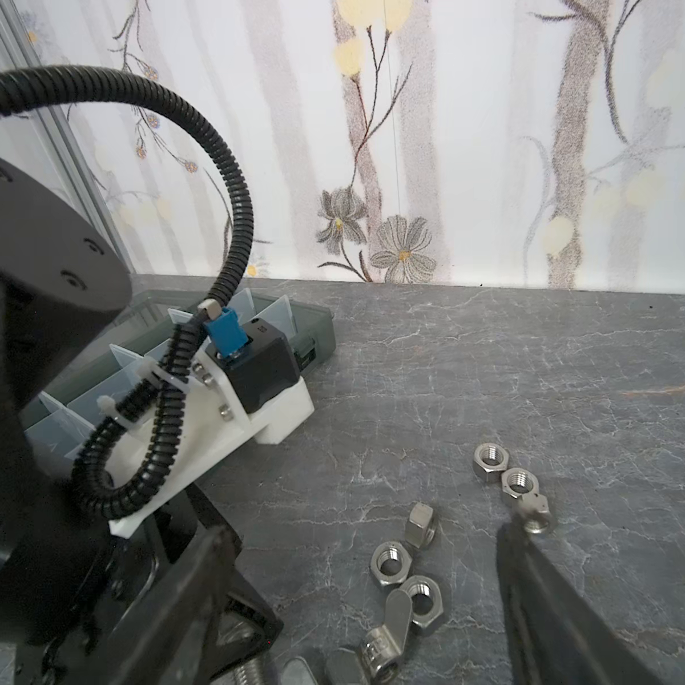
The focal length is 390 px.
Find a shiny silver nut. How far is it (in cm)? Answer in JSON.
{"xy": [391, 562], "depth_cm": 24.6}
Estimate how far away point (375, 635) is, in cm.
20.6
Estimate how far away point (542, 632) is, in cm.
7.3
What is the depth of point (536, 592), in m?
0.074
